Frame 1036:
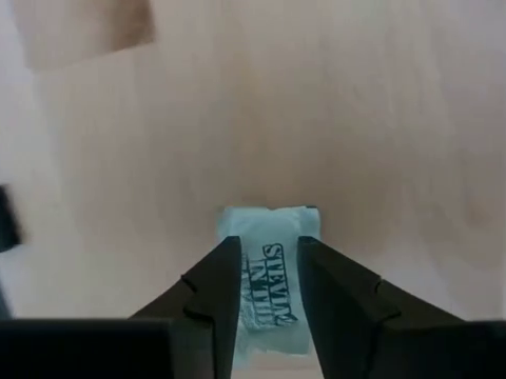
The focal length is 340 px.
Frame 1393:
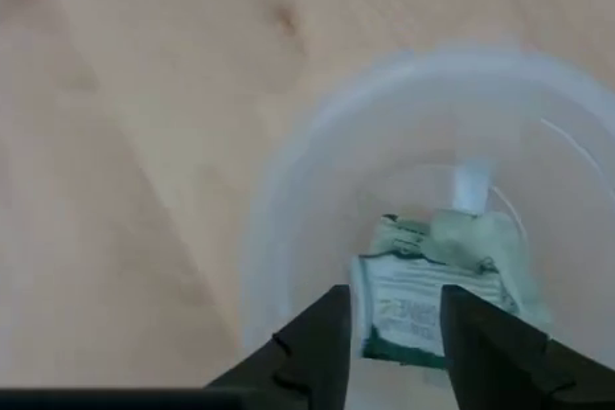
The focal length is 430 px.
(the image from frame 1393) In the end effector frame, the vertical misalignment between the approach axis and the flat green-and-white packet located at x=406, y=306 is 0.01 m down.
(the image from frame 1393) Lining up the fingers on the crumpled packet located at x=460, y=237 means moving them 0.02 m to the right and 0.01 m up.
